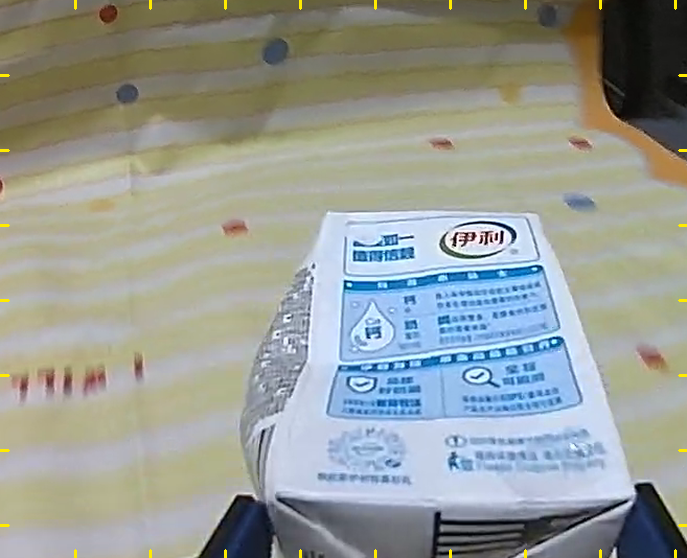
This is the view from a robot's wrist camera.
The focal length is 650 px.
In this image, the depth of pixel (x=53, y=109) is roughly 11.9 in.
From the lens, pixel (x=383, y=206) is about 11.3 in away.
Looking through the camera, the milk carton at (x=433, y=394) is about 4.8 in away.
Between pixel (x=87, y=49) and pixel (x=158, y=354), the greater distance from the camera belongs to pixel (x=87, y=49).
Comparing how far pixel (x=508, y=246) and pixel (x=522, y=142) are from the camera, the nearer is pixel (x=508, y=246).
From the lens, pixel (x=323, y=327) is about 5.9 in away.
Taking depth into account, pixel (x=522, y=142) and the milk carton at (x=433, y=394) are 10.4 in apart.
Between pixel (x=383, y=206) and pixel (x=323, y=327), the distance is 5.7 in.
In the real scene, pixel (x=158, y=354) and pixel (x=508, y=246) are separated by 4.4 in, point to point.
